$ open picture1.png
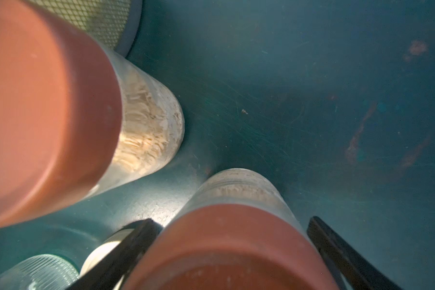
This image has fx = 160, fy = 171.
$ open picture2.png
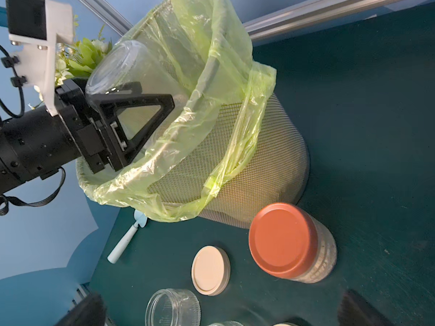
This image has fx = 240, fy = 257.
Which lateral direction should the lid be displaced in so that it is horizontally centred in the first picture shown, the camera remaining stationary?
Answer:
Right.
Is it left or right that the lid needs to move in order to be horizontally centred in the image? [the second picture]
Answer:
Left.
